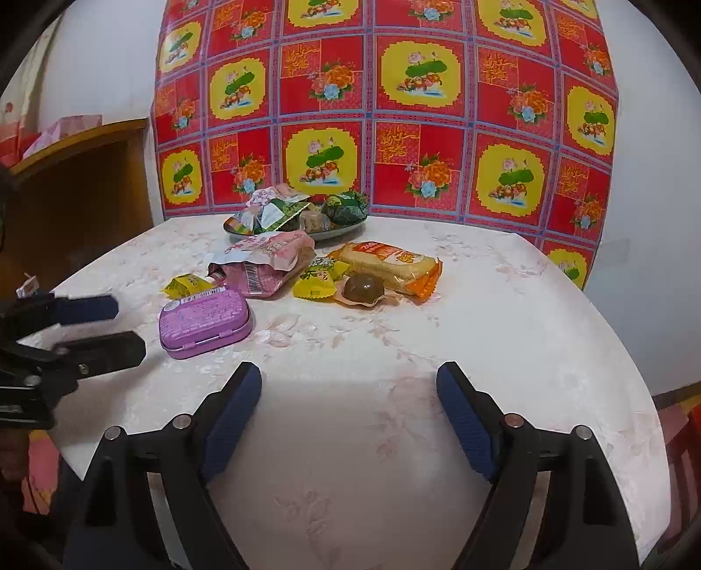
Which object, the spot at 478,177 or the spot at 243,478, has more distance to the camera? Farther: the spot at 478,177
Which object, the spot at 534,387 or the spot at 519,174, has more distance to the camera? Farther: the spot at 519,174
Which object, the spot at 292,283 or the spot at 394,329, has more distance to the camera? Farther: the spot at 292,283
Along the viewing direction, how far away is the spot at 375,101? Its depth is about 31.5 cm.
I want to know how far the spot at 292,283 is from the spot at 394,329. Roughly 8.8 cm in a straight line.
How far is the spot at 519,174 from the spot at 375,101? About 24.0 cm apart.
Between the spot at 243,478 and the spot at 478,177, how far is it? 42.5 cm or so.
